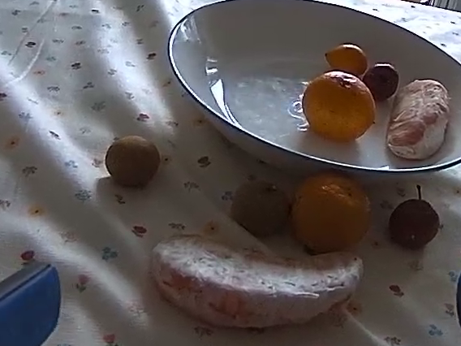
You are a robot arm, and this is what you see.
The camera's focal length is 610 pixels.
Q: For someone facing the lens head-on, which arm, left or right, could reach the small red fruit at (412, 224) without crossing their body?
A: left
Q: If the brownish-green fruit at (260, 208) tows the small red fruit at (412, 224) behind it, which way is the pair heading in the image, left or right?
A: left
